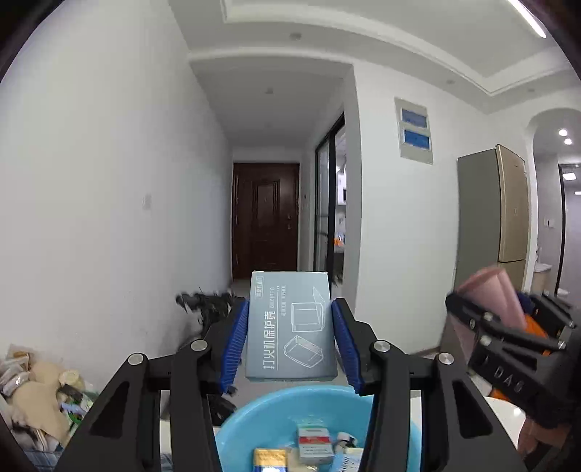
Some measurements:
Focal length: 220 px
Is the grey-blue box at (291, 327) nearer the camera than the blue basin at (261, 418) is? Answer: Yes.
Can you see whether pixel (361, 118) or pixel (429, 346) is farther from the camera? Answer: Pixel (429, 346).
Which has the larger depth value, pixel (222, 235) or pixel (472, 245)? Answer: Pixel (222, 235).
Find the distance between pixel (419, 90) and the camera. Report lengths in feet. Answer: 4.2 ft.
